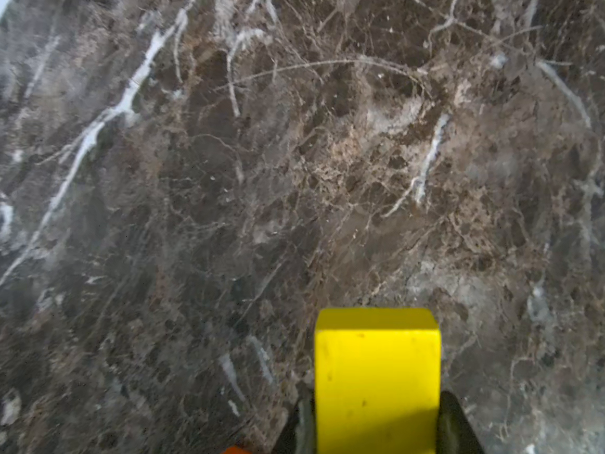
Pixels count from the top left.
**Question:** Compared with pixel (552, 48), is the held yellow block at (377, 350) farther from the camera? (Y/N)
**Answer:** N

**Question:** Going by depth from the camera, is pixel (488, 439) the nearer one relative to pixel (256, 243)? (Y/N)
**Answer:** Y

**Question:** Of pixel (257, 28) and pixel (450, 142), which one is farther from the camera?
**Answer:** pixel (257, 28)

